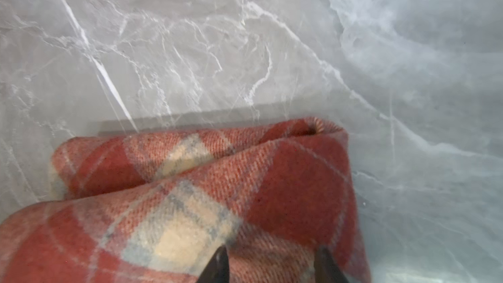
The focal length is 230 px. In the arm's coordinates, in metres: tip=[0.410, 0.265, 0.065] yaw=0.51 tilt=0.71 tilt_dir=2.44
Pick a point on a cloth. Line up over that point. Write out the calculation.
Cloth: pixel (93, 262)
Going straight down, the gripper lands at: (269, 257)
Offset right in the picture ≈ -0.083 m
Offset up in the picture ≈ -0.005 m
Picture right, in the arm's axes = (cos(yaw), sin(yaw)) = (cos(0.51), sin(0.51)) = (0.873, 0.488)
Picture up, in the arm's axes = (-sin(yaw), cos(yaw)) = (-0.488, 0.873)
Move = offset right × picture right + offset up × picture up = -0.083 × (0.873, 0.488) + (-0.005) × (-0.488, 0.873) = (-0.070, -0.045) m
Goal = tip + move = (0.410, 0.265) + (-0.070, -0.045) = (0.340, 0.220) m
Distance to move = √((-0.070)² + (-0.045)²) = 0.083 m
Lined up before moving (within 0.02 m)? 0.083 ≥ 0.02, so no
